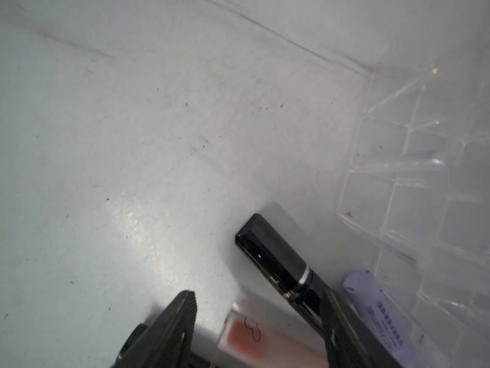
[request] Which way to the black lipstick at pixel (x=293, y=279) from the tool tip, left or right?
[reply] That's right.
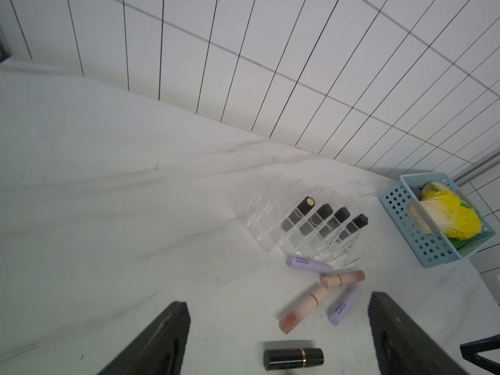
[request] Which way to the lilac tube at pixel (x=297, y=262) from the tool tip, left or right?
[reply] That's right.
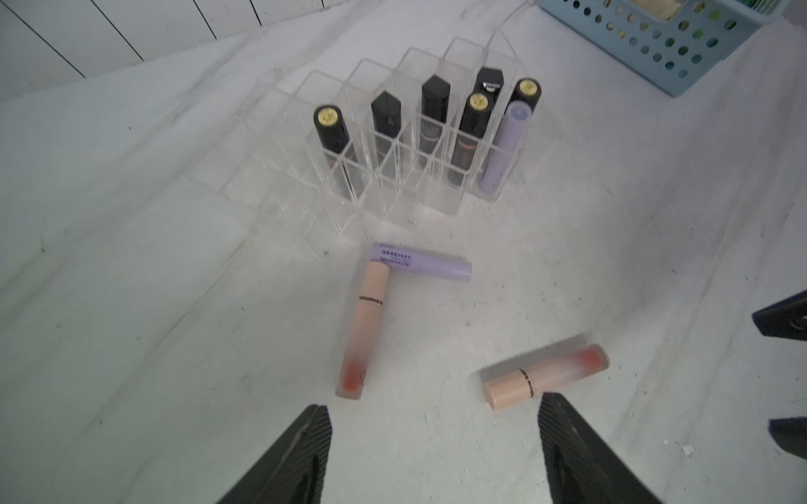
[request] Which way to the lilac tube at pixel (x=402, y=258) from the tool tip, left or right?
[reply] That's left.
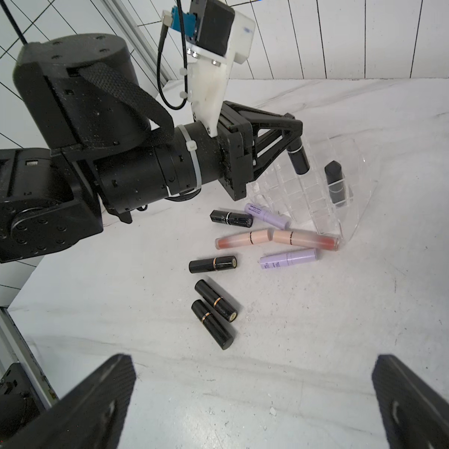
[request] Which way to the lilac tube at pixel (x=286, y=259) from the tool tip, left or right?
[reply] That's right.
